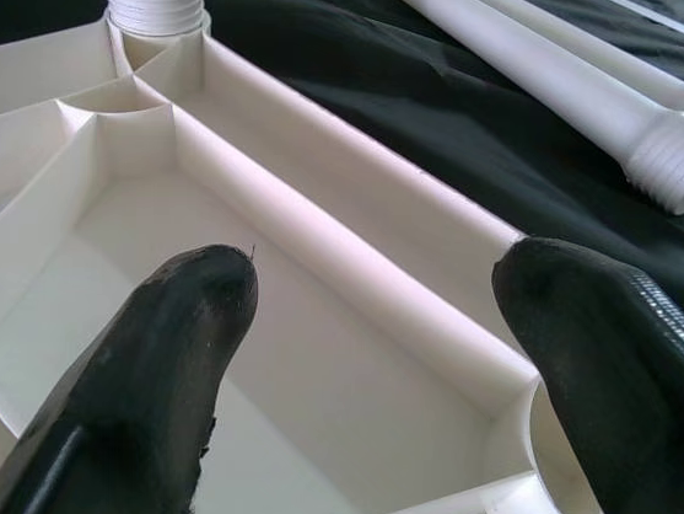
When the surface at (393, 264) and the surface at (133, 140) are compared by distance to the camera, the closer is the surface at (393, 264).
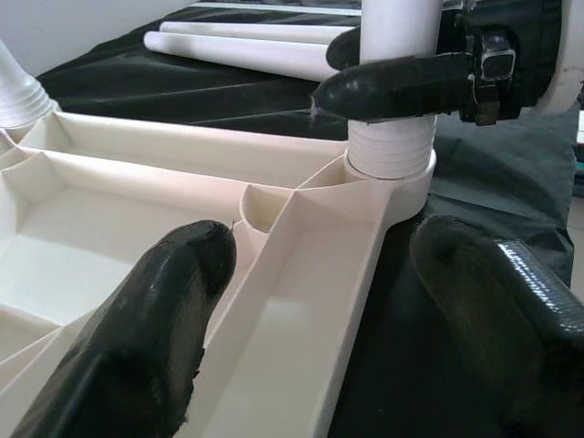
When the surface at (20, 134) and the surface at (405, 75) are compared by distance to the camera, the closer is the surface at (405, 75).
